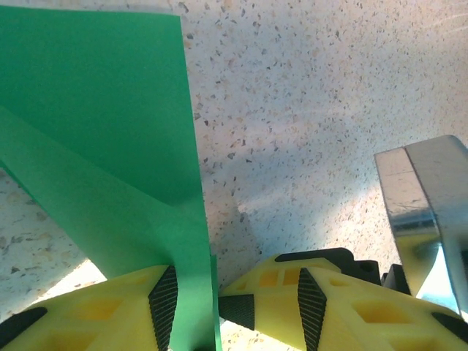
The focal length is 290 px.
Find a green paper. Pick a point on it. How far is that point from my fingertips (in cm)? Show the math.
Where the fingertips would meet: at (237, 279), depth ≈ 9.3 cm
Green paper: at (98, 135), depth ≈ 9.1 cm
Ahead = object depth - fingertip depth = 9.1 - 9.3 = -0.2 cm
Right of the fingertips ≈ -4.5 cm
Down from the fingertips ≈ -4.7 cm
Distance = √(ahead² + right² + down²) = √((-0.2)² + (-4.5)² + (-4.7)²) = 6.5 cm
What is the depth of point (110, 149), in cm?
9.3
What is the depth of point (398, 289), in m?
0.115
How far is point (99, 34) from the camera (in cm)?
8.9
